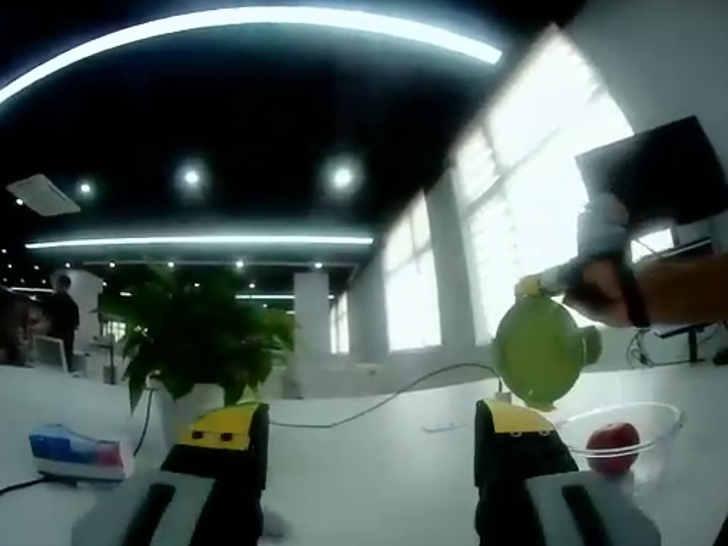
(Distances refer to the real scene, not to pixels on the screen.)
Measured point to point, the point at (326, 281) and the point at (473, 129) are 4.16 m apart.
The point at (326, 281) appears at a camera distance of 5.87 m.
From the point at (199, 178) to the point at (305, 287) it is 3.11 m.
